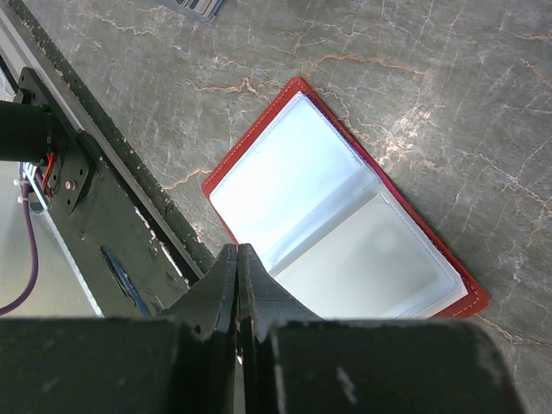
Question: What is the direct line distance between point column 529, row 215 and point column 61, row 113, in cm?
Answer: 41.7 centimetres

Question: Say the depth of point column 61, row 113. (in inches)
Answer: 15.1 inches

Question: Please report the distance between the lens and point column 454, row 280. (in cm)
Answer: 17.7 centimetres

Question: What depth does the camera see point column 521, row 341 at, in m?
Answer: 0.173 metres

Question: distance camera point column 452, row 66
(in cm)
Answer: 18.4 centimetres

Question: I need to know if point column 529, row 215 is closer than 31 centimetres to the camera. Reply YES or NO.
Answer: YES

